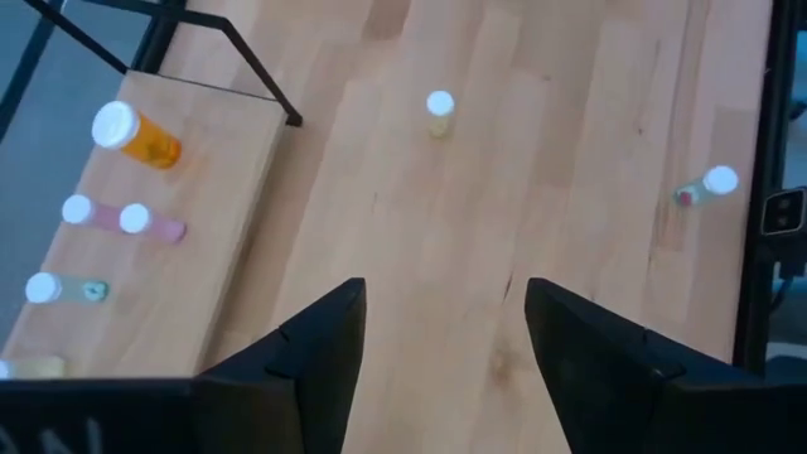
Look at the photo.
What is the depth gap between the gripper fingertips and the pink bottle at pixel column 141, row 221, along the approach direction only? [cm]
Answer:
It's 24.5 cm.
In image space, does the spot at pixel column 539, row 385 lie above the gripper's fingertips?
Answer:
No.
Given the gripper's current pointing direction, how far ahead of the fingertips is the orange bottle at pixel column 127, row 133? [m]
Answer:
0.278 m or so.
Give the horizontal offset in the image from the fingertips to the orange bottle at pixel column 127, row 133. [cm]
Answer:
Estimate: 26.5 cm left.
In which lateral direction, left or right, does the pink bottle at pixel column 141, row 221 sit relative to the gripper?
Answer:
Left, judging by the image.
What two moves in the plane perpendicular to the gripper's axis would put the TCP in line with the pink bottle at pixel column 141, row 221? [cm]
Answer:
It's 24.7 cm left and 6.0 cm down in the gripper's frame.
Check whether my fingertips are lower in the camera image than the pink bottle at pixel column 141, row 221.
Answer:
Yes.
